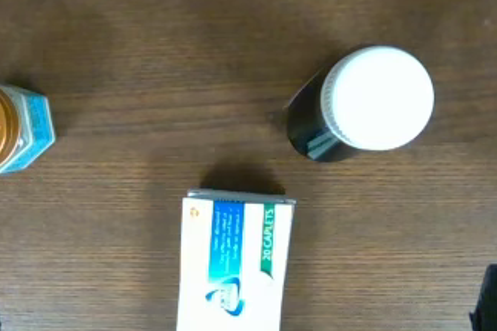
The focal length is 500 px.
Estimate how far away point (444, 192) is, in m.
0.25
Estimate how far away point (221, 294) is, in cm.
22.1
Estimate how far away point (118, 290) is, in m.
0.26
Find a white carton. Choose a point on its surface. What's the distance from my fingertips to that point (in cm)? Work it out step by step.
Where the fingertips would meet: at (236, 295), depth ≈ 9.5 cm
White carton: at (233, 232), depth ≈ 22.1 cm
Forward = object depth - fingertip depth = 22.1 - 9.5 = 12.6 cm
Right of the fingertips ≈ -0.2 cm
Down from the fingertips ≈ 1.6 cm
Straight-line distance = sqrt(forward^2 + right^2 + down^2) = sqrt(12.6^2 + (-0.2)^2 + 1.6^2) = 12.7 cm
